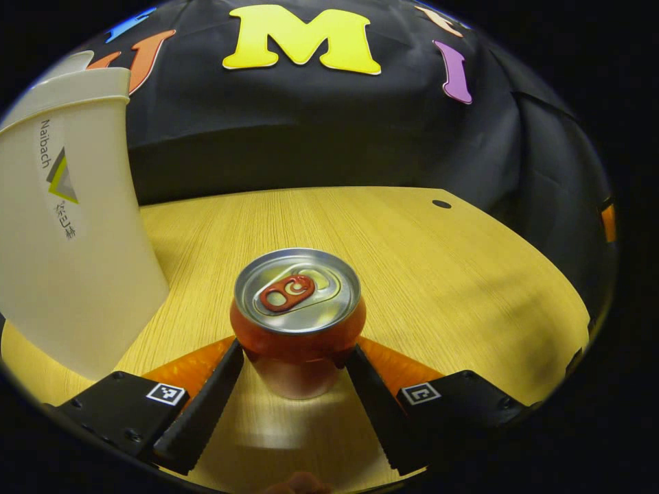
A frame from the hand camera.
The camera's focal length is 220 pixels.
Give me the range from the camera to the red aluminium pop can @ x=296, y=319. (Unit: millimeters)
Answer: approximately 82 mm
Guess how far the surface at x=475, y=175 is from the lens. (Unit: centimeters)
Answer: approximately 57.1 cm
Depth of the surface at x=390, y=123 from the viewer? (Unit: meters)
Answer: approximately 0.424 m
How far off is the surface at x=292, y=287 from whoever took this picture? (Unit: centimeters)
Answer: approximately 9.2 cm
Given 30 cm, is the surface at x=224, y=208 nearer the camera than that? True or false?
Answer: false
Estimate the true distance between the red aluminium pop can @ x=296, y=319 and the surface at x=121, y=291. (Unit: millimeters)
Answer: approximately 177 mm
